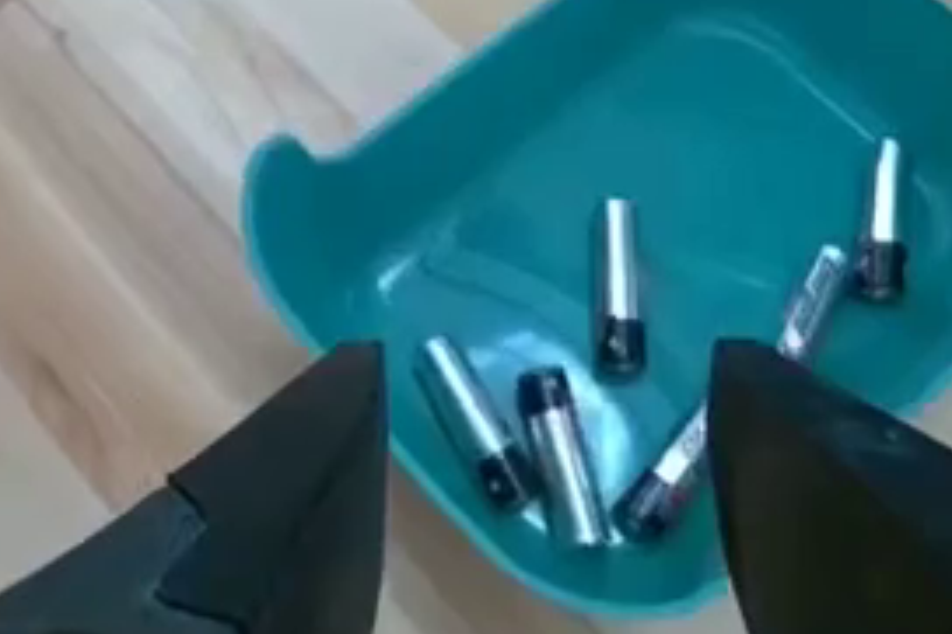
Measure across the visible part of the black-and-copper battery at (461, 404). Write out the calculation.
Physical span ~ 5.1 cm
Edge pixels: (424, 346), (523, 503)
Span in the image = sqrt((523 - 424)**2 + (503 - 346)**2) = 186 px
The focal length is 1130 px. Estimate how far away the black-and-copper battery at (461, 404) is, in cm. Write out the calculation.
Distance from the camera = focal length * physical span / span in the image = 1130 * 5.1 / 186 = 31.0 cm
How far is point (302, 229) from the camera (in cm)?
29.5
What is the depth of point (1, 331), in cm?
33.7
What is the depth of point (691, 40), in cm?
37.1
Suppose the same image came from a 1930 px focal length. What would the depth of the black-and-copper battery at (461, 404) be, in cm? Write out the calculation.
Distance from the camera = focal length * physical span / span in the image = 1930 * 5.1 / 186 = 52.9 cm
